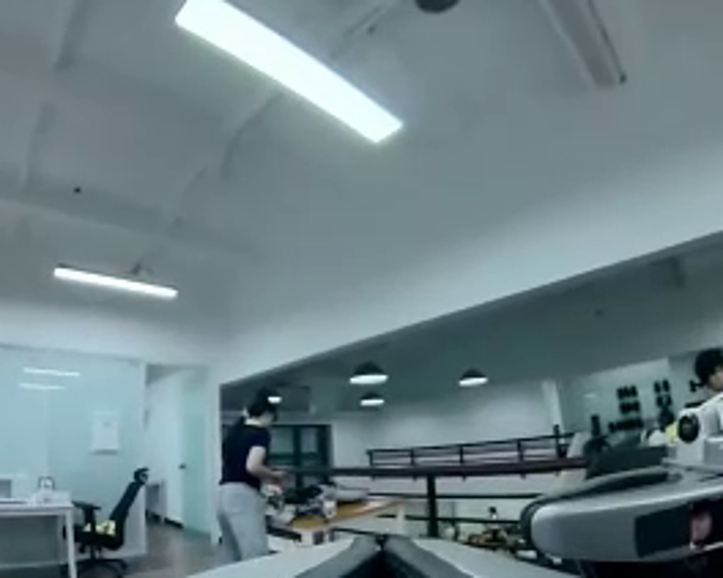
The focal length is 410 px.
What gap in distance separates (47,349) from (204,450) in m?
2.24

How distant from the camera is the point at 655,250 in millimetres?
2136

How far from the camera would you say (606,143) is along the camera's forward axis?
7.868ft

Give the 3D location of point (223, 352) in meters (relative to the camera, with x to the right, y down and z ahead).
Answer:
(-1.778, 0.791, 5.116)

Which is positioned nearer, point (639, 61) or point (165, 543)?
point (639, 61)

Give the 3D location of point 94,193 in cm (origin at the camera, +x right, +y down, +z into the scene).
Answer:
(-256.1, -97.1, 359.4)

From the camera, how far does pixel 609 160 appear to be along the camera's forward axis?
2.38m

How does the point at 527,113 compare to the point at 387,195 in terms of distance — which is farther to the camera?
the point at 387,195

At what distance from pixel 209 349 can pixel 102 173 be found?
8.552 ft

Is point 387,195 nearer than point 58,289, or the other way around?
point 387,195

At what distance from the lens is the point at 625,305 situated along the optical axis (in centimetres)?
399.3

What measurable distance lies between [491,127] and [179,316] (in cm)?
418.6

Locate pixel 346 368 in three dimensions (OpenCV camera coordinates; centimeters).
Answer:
(-18.4, 96.9, 497.5)

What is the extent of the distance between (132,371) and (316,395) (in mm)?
2294

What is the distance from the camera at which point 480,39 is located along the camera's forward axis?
2374 mm

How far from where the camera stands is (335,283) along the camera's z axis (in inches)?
152.32

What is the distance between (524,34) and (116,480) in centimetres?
548.5

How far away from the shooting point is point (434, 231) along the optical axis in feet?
10.52

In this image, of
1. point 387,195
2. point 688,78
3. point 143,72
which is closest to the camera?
point 688,78

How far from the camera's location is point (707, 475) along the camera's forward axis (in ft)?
0.53

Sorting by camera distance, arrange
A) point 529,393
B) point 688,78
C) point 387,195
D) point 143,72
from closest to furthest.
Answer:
1. point 688,78
2. point 143,72
3. point 387,195
4. point 529,393

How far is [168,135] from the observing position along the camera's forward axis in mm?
3119

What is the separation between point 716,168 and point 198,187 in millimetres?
3917
